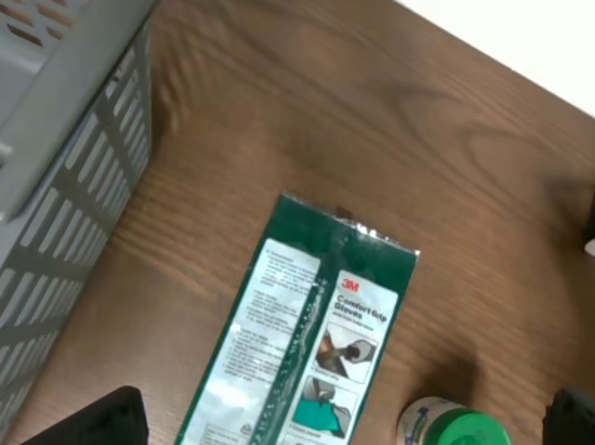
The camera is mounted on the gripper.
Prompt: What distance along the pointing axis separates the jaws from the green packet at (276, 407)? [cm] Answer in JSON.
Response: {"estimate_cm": 22.4}

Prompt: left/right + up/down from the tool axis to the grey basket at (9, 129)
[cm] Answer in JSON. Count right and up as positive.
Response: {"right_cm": -9.5, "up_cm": 4.1}

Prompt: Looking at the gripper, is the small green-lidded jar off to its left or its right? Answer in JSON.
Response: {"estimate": "right"}

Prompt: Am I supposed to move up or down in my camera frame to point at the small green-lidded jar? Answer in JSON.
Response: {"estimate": "down"}

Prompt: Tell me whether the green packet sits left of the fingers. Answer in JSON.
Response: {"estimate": true}

